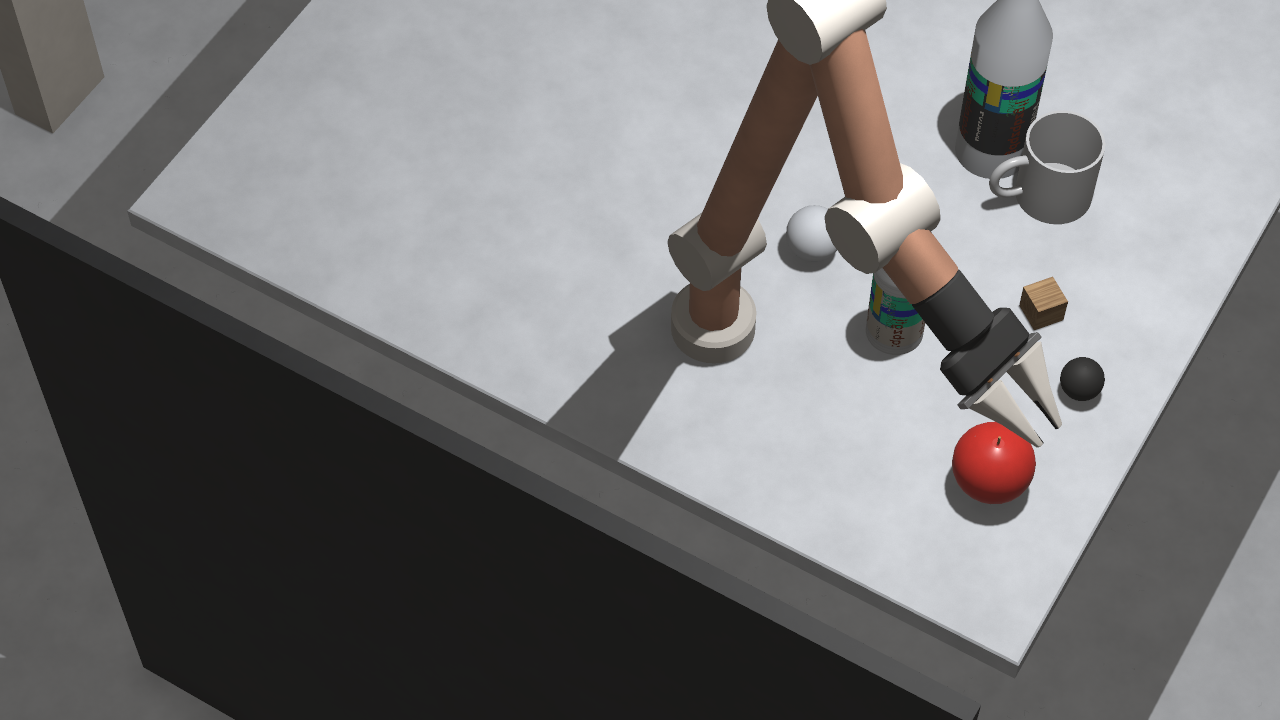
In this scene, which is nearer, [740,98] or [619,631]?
[619,631]

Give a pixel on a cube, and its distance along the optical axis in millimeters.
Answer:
(1043,303), 2479 millimeters

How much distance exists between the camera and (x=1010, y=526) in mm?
2380

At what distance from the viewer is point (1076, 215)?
2568mm

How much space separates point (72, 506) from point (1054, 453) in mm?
1423

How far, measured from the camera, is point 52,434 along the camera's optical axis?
3.336 meters

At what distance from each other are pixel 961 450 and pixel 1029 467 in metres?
0.065

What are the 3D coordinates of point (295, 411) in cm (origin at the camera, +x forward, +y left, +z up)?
(230.4, 31.5, -4.7)

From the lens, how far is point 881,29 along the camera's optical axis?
106.83 inches

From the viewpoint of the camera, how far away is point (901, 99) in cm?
266.1

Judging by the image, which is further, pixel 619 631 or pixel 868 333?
pixel 868 333

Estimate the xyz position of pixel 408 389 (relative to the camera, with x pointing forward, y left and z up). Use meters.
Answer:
(3.376, 0.310, -0.039)

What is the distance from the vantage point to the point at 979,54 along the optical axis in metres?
2.469

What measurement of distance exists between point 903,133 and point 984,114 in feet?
0.432

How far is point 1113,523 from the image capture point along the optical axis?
326.6 cm

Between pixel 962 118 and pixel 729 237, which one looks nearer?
pixel 729 237

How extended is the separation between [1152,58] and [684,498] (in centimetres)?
73.7

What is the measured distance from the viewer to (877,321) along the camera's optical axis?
8.046 feet
